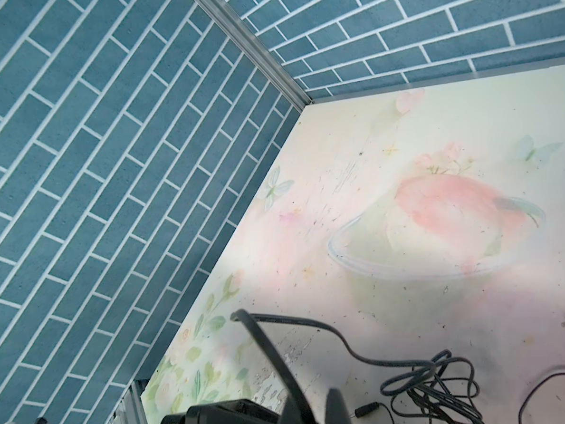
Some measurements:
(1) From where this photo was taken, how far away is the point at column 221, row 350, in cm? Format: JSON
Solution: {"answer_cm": 55.9}
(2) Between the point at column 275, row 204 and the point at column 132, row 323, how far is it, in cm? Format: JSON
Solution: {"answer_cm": 39.5}
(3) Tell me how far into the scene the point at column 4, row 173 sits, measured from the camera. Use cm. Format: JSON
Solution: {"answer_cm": 58.0}
